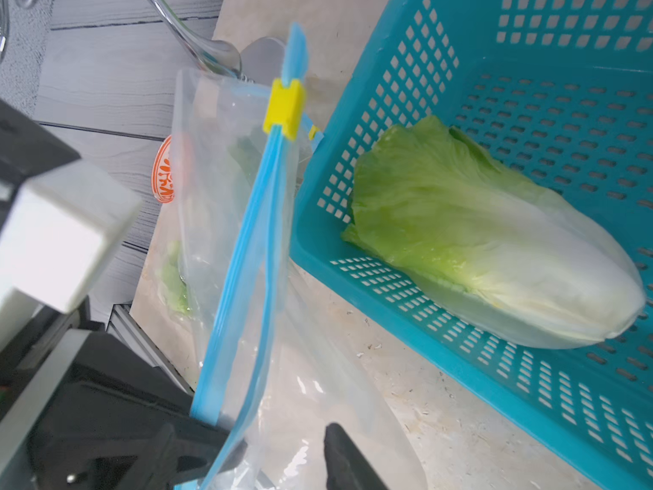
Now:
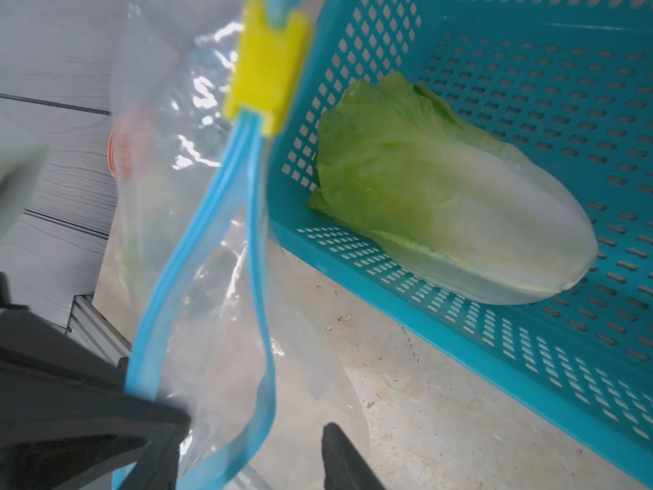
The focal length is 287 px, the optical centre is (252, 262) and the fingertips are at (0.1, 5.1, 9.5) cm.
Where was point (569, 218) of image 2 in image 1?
[613, 269]
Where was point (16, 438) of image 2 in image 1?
[101, 453]
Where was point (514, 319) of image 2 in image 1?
[555, 363]
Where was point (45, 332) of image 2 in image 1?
[125, 355]
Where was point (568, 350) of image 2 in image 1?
[614, 400]
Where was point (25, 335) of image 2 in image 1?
[109, 357]
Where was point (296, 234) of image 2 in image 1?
[328, 266]
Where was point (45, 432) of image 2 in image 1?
[124, 448]
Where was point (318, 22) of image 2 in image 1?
[356, 72]
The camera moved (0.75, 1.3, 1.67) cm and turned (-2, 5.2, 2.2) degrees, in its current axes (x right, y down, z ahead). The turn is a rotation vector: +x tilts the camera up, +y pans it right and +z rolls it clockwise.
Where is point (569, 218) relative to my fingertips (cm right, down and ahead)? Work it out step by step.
Match in image 1: (613, 269)
Lens distortion: small, but non-square pixels can throw off triangulation
Depth ≈ 15.7 cm
Right of the camera = (x - centre x) * depth / focal length = (569 - 252) * 15.7 / 287 = 17.3 cm
Down from the camera = (y - centre y) * depth / focal length = (218 - 262) * 15.7 / 287 = -2.4 cm
Offset = (right, down, depth) - fingertips = (17.3, -2.4, 15.7) - (0.1, 5.1, 9.5) = (17.2, -7.5, 6.2) cm
Would closing now pinch that exact spot? no
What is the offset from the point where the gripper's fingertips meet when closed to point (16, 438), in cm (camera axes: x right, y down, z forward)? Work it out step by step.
Match in image 1: (101, 453)
Lens distortion: small
Without the rotation = (101, 453) rotated by (2, -5.2, -2.2) degrees = (78, 455)
Shift in x = 78 - 16 = 62 px
Pixels from centre = 78 - 252 = -174 px
Depth = (focal length * move right - pixels from centre * move ahead) / shift = (287 * 0.75 - (-174) * 1.67) / 62 = (215.25 - (-290.58)) / 62 = 505.83 / 62 = 8.2 cm
Right of the camera ≈ -6.8 cm
Down from the camera ≈ 4.7 cm
Offset = (right, down, depth) - fingertips = (-6.8, 4.7, 8.2) - (0.1, 5.1, 9.5) = (-6.9, -0.4, -1.3) cm
Would closing now pinch that exact spot? no
